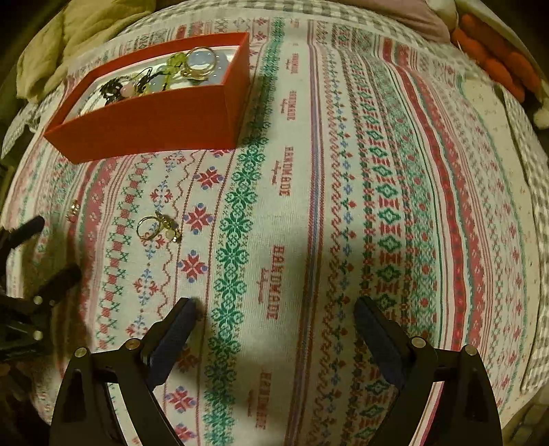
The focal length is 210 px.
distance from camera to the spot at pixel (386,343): 7.2 cm
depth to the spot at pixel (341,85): 15.2 cm
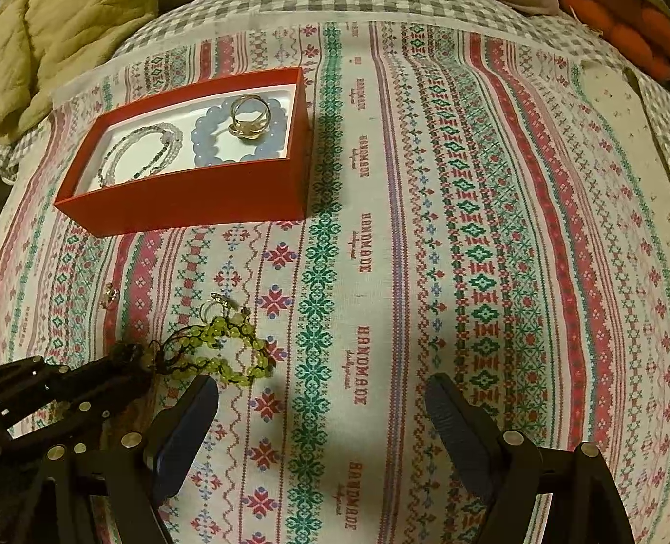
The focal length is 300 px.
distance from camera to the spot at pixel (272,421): 14.1 cm
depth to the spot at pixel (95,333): 16.1 cm
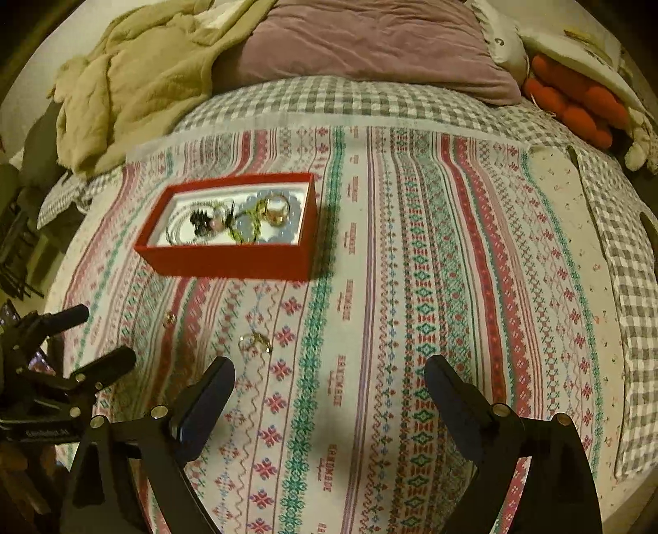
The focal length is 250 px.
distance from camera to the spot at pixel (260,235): 21.7 cm
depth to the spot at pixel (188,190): 24.4 cm
